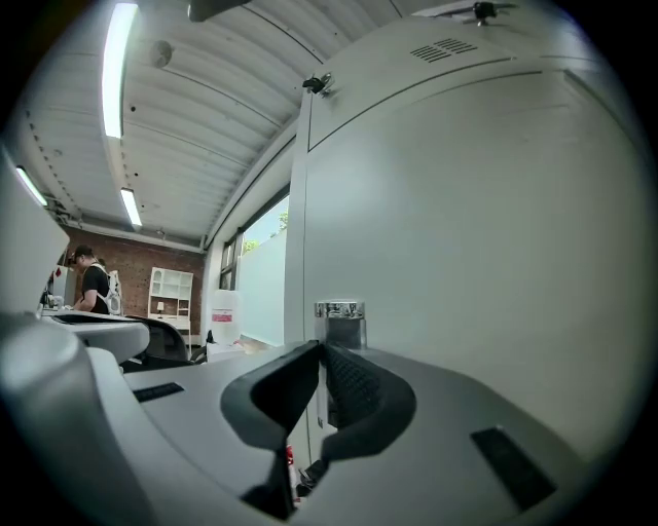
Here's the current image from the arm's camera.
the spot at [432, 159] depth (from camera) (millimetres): 73
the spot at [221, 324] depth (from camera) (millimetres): 1036
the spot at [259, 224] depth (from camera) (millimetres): 2189
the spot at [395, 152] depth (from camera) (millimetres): 90
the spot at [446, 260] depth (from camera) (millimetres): 64
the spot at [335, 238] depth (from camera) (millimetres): 112
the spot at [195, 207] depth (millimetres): 2255
